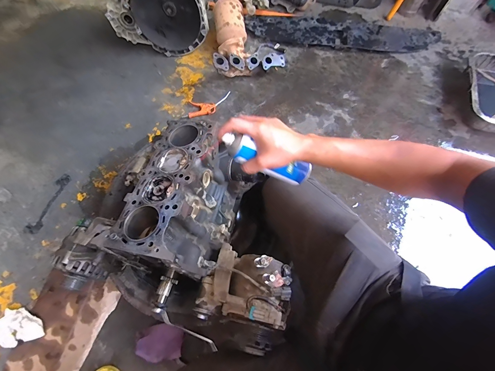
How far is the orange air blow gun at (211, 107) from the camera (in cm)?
107.0
